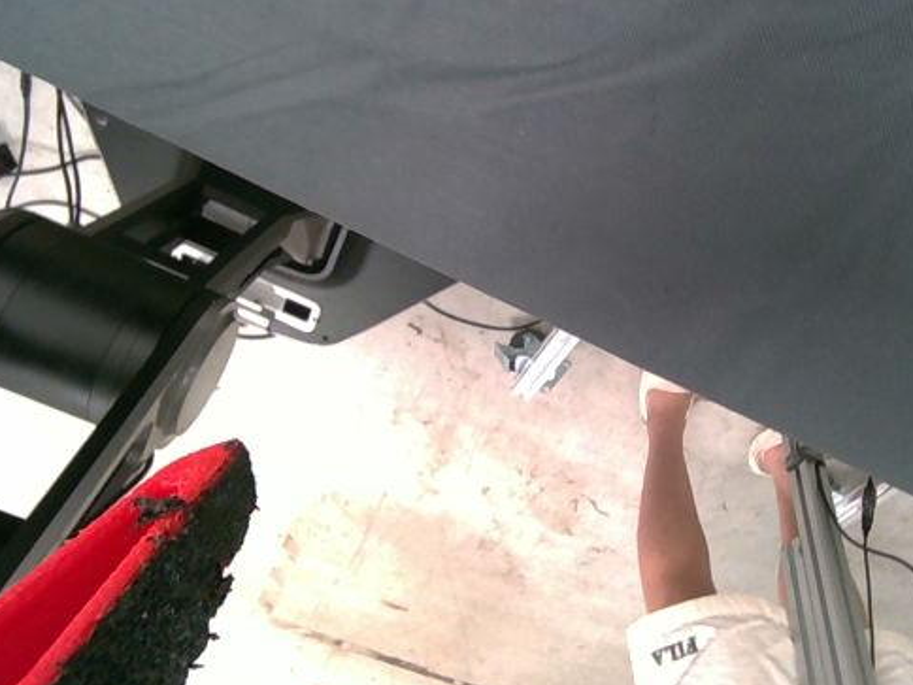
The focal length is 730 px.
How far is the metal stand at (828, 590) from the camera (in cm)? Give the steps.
Real span ≈ 8.7 cm
Edges: (788, 598), (855, 585)
Span in the image = √((855 - 788)² + (598 - 585)²) = 68 px
Depth = focal length × real span / span in the image = 730 × 8.7 / 68 = 93.4 cm
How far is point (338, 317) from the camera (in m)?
1.035
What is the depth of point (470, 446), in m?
1.657
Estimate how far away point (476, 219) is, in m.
0.249
